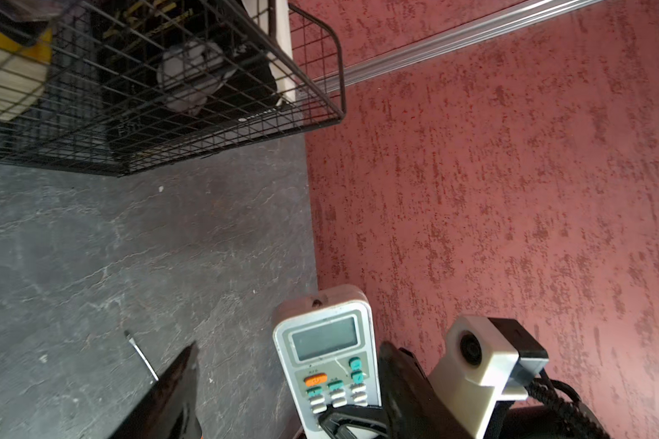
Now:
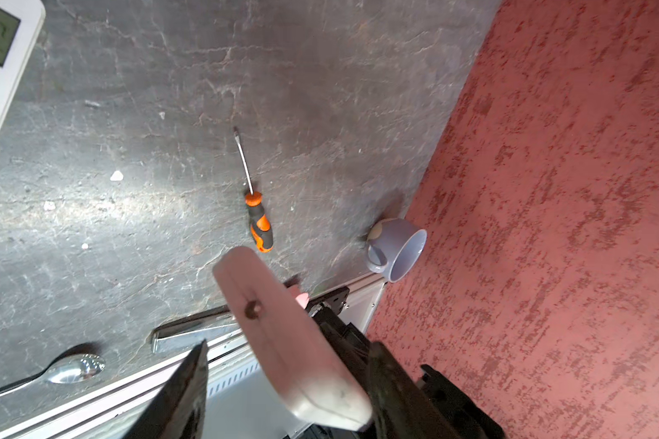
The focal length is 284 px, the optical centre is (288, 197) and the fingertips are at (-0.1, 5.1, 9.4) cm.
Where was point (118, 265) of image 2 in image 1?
out of view
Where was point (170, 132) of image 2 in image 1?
[55, 371]
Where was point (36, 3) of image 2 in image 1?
out of view
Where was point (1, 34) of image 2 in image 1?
out of view
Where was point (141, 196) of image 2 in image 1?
out of view
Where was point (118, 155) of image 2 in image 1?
out of view
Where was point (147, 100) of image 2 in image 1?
[24, 351]
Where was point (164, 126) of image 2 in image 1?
[48, 368]
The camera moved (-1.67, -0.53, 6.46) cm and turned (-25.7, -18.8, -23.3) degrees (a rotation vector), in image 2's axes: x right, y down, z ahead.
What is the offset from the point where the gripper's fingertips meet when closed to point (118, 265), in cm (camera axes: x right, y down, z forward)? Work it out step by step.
Same point in image 1: out of view, so can't triangulate
Depth by eye: about 26.5 cm
Right of the camera: about -15.9 cm
Down from the camera: about 6.0 cm
From the fingertips = (right, down, depth) - fingertips = (-15.9, 6.0, 26.5) - (-0.1, 5.1, 9.4) = (-15.8, 0.9, 17.1) cm
Between the fingers? no
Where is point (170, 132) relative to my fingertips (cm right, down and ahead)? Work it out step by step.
Same point in image 1: (55, 371)
Lens distortion: small, but non-square pixels can throw off triangulation
Depth by eye: about 24.3 cm
Right of the camera: about -10.1 cm
Down from the camera: about -5.2 cm
From the fingertips = (right, down, depth) - fingertips = (-10.1, -5.2, 24.3) - (-0.1, 5.1, 9.4) = (-10.0, -10.3, 14.9) cm
Between the fingers? no
